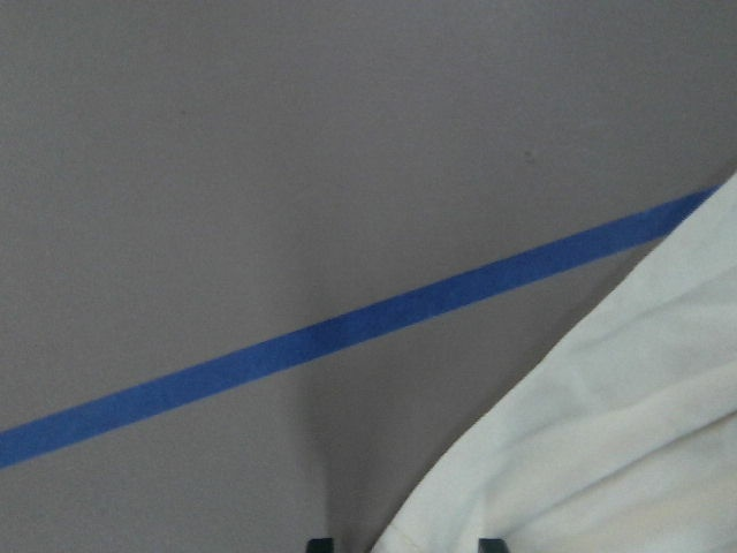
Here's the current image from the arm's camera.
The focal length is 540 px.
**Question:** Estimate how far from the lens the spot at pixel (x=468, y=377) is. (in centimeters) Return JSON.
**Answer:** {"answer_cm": 16.6}

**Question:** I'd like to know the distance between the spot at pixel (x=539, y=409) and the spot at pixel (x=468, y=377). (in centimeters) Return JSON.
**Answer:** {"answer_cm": 2.3}

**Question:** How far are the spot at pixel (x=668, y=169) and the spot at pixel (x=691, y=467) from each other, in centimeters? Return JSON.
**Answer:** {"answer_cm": 9.4}

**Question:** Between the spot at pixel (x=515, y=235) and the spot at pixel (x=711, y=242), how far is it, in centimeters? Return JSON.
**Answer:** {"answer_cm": 6.3}

